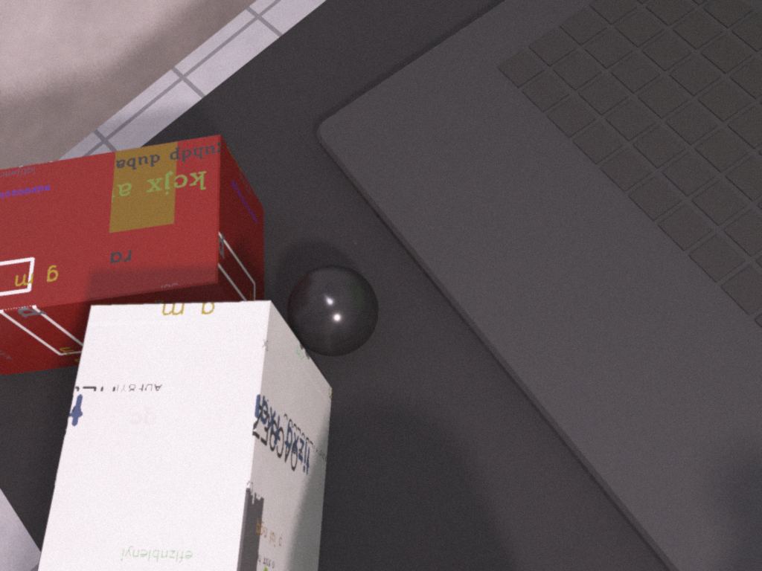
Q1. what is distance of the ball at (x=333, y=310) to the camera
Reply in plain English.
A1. It's about 0.370 m away.

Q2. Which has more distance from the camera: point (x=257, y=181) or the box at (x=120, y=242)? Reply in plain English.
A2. Probably point (x=257, y=181).

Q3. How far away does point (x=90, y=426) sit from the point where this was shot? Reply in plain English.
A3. Depth: 0.300 m.

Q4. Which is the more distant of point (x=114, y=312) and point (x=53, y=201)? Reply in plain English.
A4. The more distant is point (x=53, y=201).

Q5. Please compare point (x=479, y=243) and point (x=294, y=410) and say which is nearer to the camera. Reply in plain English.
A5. Point (x=294, y=410) is the nearer one.

